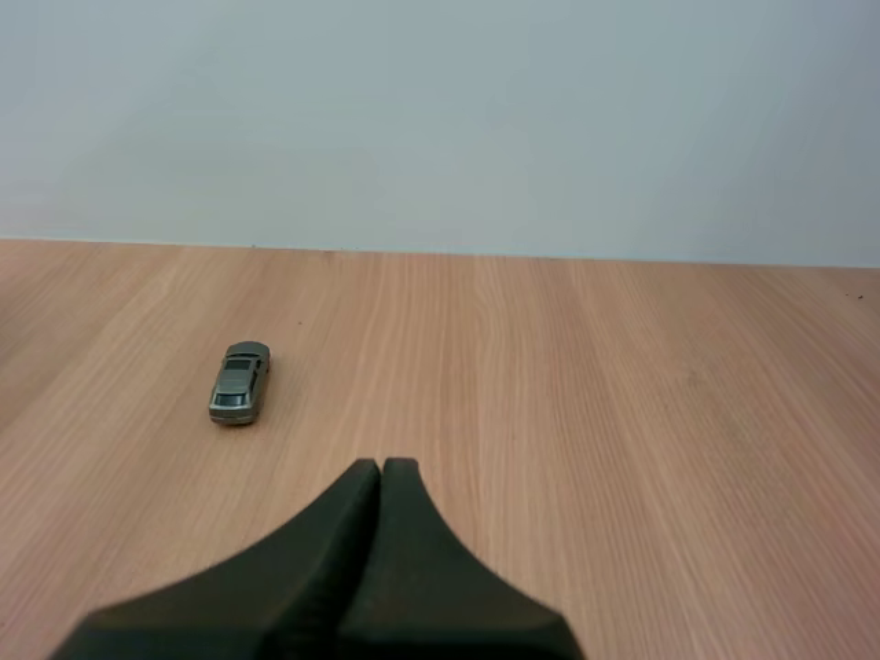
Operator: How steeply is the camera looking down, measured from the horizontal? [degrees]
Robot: 35 deg
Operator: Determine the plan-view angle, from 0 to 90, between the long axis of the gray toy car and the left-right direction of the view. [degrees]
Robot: 84 deg
